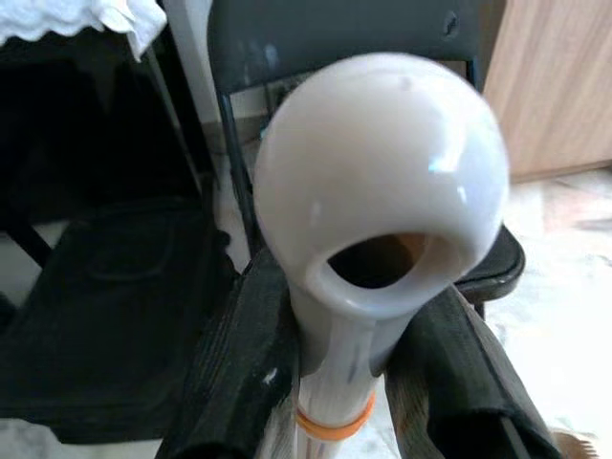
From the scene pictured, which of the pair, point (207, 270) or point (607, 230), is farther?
point (607, 230)

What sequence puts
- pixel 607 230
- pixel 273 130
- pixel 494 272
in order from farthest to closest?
1. pixel 607 230
2. pixel 494 272
3. pixel 273 130

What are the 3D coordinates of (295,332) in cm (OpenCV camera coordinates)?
(-0.2, 1.7, 6.7)

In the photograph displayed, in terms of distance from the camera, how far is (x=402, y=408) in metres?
0.069

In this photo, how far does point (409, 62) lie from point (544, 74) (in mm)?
1082

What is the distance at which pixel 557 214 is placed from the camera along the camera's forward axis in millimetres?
1105

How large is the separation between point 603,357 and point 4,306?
1.315 meters

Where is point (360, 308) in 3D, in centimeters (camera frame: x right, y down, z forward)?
(0.8, 1.2, 5.8)

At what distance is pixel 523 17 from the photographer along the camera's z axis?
0.809m

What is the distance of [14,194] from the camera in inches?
31.73

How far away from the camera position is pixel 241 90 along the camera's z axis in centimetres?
60.8

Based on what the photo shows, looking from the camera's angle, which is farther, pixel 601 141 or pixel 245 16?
pixel 601 141

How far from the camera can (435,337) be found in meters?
0.063

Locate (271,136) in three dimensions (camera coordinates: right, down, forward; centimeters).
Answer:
(-0.6, -1.5, 6.0)

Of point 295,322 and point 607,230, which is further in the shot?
point 607,230

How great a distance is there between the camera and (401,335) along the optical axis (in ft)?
0.229

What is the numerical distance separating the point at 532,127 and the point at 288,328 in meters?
1.170

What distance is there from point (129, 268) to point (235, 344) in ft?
2.845

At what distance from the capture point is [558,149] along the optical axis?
1094 millimetres

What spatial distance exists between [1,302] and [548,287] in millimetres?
1265

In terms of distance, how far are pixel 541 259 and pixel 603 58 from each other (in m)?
0.506

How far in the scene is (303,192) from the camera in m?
0.057

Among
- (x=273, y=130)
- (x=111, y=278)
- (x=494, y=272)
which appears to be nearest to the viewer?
(x=273, y=130)
